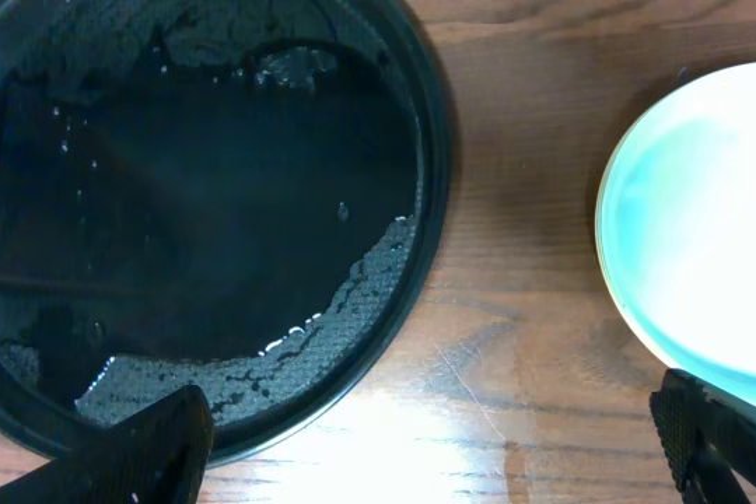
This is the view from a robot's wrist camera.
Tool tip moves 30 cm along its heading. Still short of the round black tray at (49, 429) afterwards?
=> No.
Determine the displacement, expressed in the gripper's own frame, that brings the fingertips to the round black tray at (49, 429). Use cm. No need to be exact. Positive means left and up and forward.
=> 23, -14, 13
